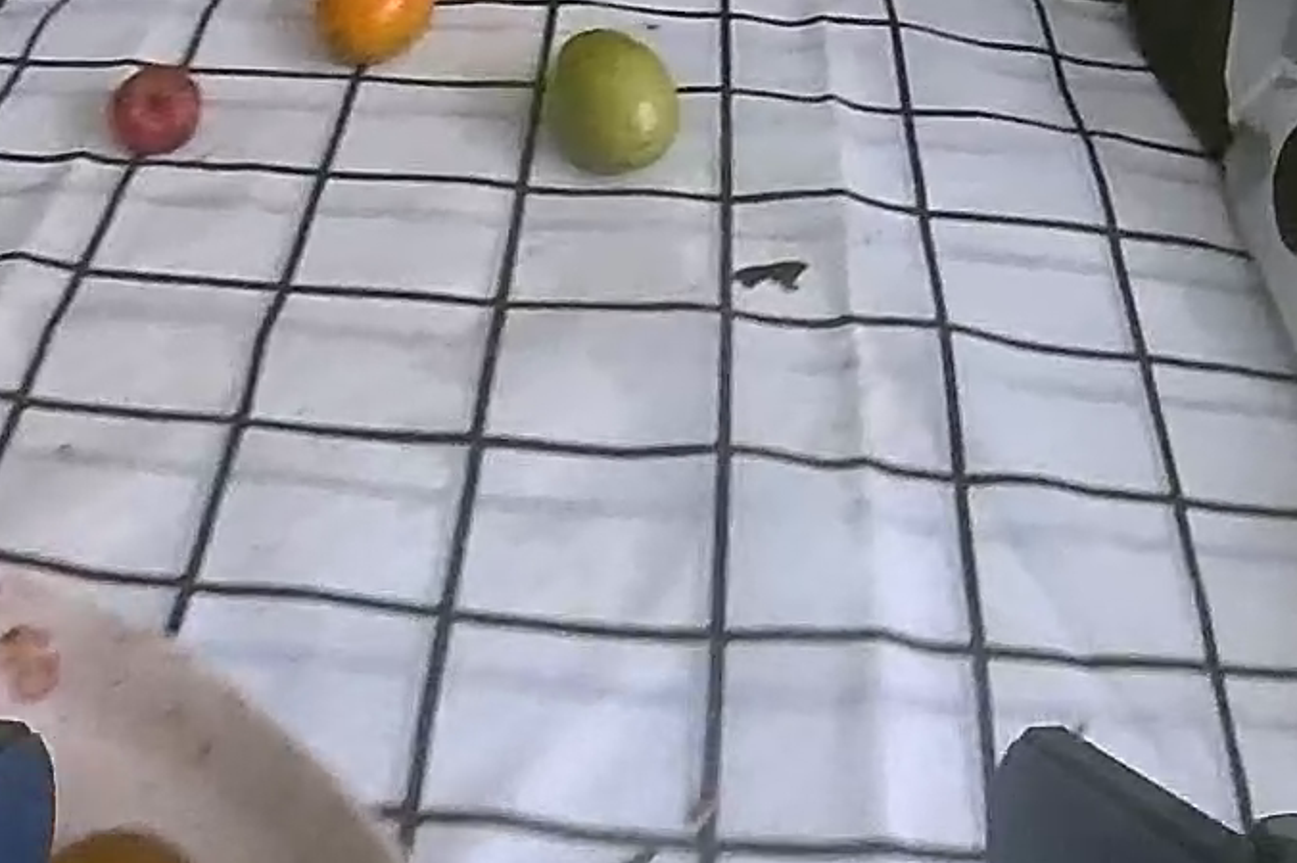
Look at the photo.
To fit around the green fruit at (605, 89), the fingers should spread 3.1 cm.
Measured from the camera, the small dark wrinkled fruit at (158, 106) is 33.2 cm away.
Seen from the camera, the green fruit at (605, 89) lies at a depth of 32.3 cm.
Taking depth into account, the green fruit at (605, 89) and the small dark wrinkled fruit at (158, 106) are 10.6 cm apart.
